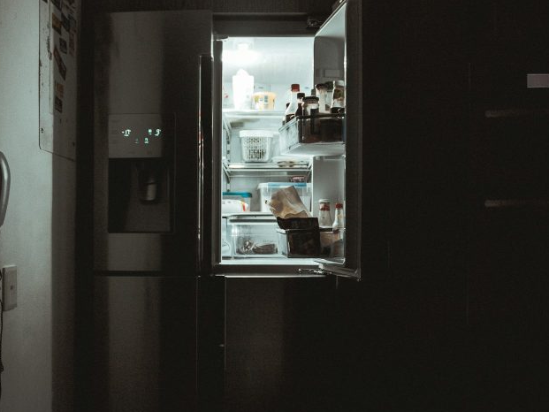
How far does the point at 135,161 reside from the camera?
6.17 feet

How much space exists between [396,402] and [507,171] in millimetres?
811

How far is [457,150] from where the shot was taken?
1.55m

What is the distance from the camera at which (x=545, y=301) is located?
5.26ft

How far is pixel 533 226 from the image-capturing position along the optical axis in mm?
1622

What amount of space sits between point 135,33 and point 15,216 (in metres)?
0.88

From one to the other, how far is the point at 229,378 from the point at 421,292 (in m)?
0.91

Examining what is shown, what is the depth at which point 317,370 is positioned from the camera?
77.7 inches

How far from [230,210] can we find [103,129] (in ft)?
2.35

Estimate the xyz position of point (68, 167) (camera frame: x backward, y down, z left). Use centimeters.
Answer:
(-181, -15, 79)

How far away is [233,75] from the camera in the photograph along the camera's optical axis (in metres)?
2.44

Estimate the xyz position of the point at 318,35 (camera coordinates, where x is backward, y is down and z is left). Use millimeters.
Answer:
(-1946, -681, -175)

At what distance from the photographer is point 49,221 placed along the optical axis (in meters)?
1.64

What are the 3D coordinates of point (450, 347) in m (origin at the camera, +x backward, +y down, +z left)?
(-1.51, 0.43, -0.54)

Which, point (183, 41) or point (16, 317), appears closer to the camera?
point (16, 317)

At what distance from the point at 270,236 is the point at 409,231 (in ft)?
2.86

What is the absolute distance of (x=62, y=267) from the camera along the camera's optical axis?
175cm

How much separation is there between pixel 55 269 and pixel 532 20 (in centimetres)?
182

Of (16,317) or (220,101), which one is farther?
(220,101)

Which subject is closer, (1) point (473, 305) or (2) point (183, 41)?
(1) point (473, 305)

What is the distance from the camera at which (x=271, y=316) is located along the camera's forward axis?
1983mm
